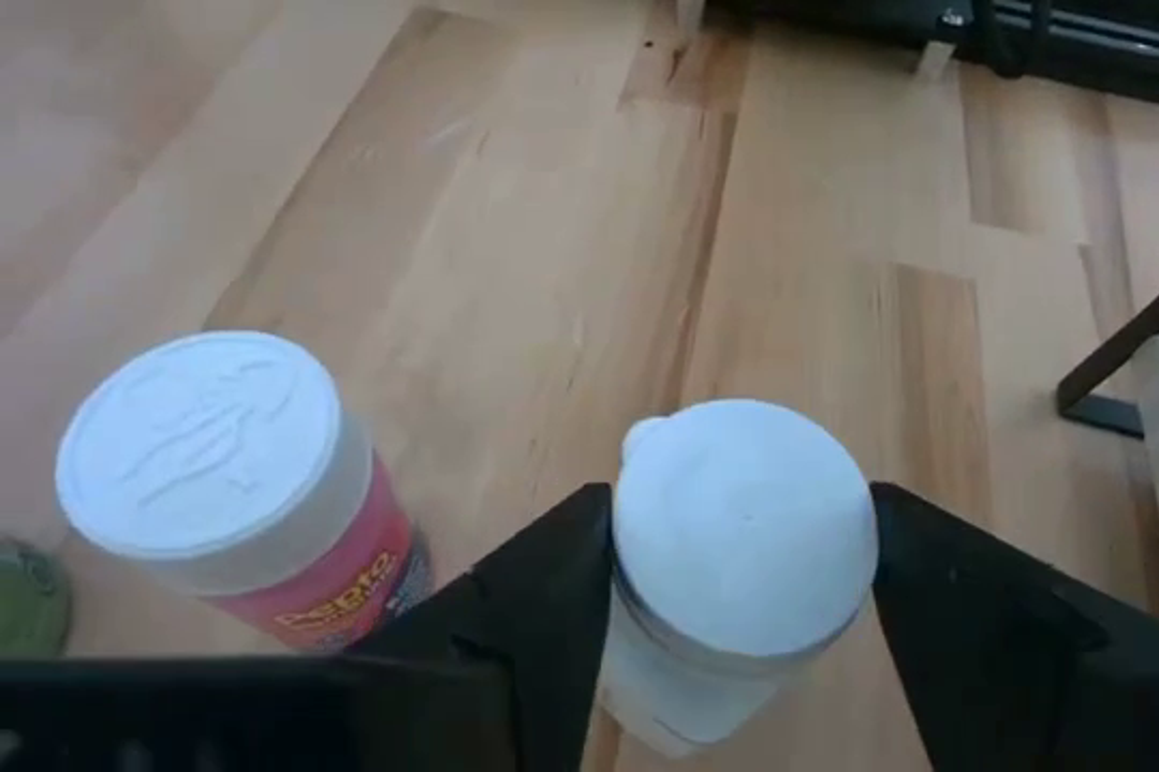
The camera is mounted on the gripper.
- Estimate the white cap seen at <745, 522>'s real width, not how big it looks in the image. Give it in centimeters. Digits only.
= 3.7
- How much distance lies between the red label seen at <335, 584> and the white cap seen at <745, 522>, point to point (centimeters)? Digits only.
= 7.4
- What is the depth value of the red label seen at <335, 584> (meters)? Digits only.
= 0.120
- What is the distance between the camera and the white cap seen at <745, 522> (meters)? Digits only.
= 0.097
